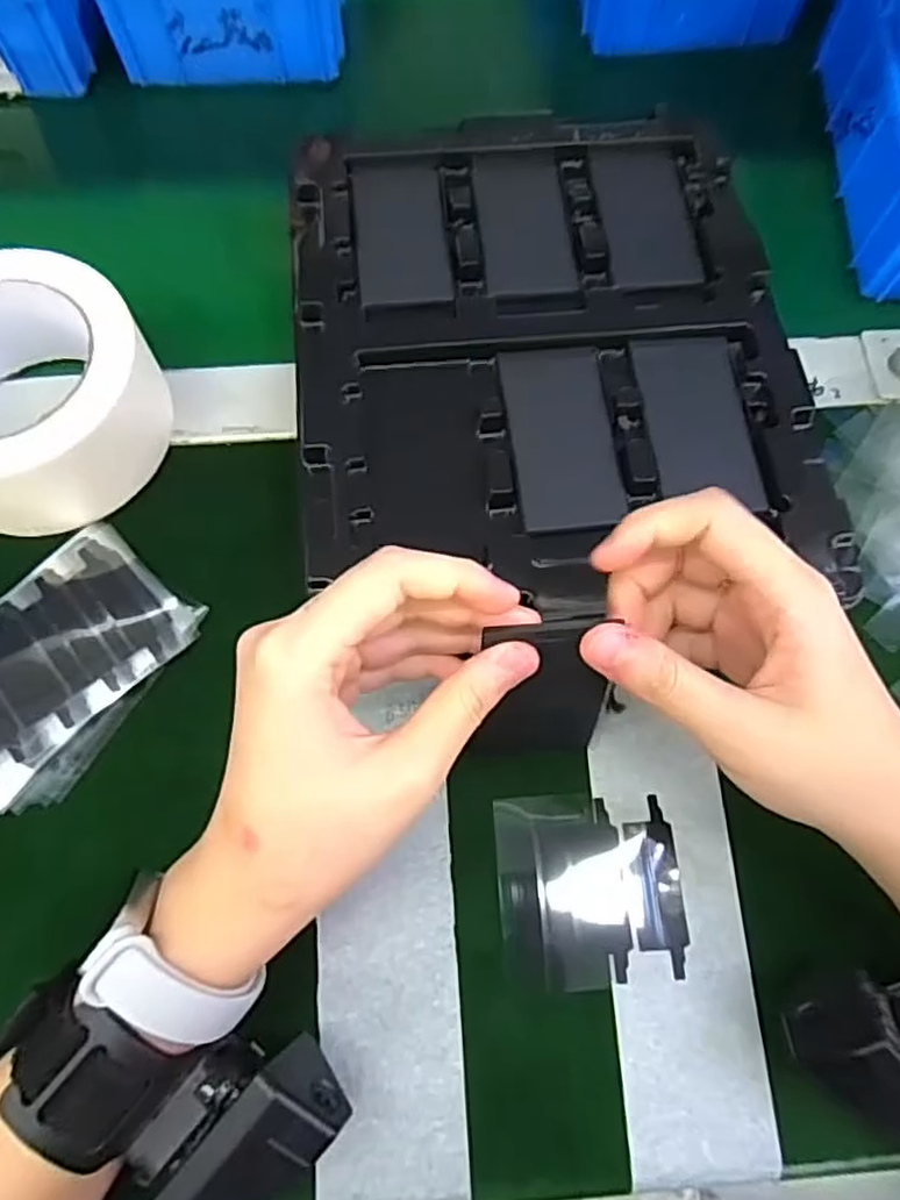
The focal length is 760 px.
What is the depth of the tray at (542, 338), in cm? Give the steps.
Endpoints: (296, 401), (814, 401)
Physical size ≈ 24.0 cm
Size in pixels = 814 - 296 = 518 px
Distance = focal length * physical size / size in pixels = 760 * 24.0 / 518 = 35.2 cm
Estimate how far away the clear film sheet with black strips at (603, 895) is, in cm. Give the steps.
Endpoints: (498, 894), (683, 894)
Physical size ≈ 7.1 cm
Size in pixels = 683 - 498 = 185 px
Distance = focal length * physical size / size in pixels = 760 * 7.1 / 185 = 29.2 cm
